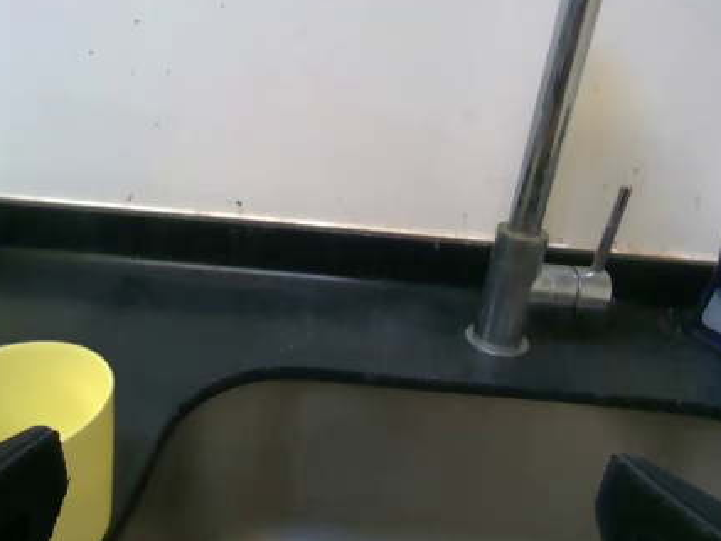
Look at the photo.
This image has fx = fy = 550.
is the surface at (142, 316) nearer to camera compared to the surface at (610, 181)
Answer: Yes
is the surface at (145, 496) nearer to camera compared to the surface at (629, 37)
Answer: Yes
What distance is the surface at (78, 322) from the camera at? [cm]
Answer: 37.4 cm
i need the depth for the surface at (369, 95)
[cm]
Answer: 42.0 cm
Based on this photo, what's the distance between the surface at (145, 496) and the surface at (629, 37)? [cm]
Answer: 43.8 cm
